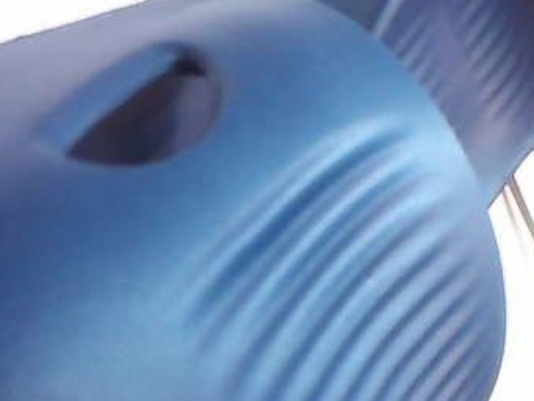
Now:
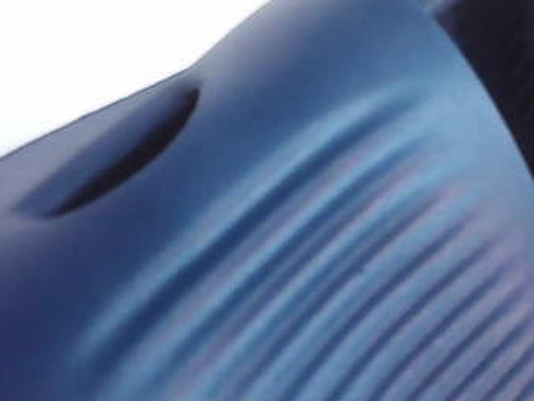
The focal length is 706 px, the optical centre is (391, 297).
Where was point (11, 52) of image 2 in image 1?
out of view
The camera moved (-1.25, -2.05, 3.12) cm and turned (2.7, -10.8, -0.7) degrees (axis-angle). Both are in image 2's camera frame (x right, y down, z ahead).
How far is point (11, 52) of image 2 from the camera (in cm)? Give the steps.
Same point in image 1: out of view, so can't triangulate
Estimated depth ≈ 14.6 cm
